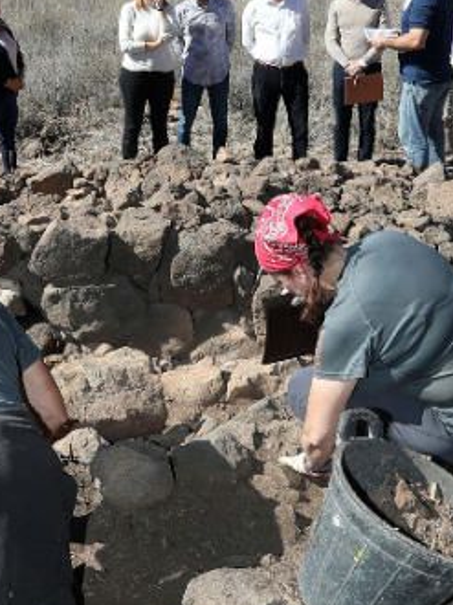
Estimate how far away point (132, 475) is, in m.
3.645
